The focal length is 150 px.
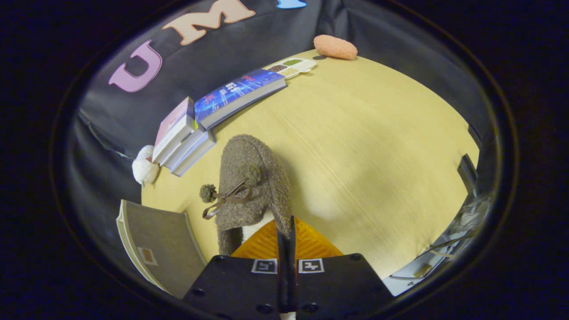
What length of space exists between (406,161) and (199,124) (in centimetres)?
46.1

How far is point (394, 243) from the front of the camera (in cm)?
13.6

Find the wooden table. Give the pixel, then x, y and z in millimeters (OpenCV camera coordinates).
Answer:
(379,155), at (160, -11, 213)

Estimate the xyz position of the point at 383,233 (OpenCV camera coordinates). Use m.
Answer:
(0.146, 0.123, 0.154)

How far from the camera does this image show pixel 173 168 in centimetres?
32.9

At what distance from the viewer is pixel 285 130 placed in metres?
0.302

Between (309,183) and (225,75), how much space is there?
0.719 metres

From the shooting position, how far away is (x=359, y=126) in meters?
0.249

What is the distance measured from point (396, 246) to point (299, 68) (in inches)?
23.13

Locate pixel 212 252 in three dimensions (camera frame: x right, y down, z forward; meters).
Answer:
(-0.157, 0.222, 0.223)

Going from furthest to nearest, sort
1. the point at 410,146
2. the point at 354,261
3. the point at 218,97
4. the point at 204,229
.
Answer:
the point at 218,97 > the point at 204,229 > the point at 410,146 > the point at 354,261

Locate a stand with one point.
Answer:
[468, 174]

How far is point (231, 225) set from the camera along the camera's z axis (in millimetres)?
120

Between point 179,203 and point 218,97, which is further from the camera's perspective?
point 218,97

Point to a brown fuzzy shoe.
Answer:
[251,178]

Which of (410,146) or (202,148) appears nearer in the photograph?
(410,146)

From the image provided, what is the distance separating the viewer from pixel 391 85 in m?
0.274

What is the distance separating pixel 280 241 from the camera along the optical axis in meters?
0.096

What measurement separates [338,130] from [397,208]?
19.1 centimetres

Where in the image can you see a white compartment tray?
[294, 67]

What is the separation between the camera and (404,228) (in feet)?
0.467
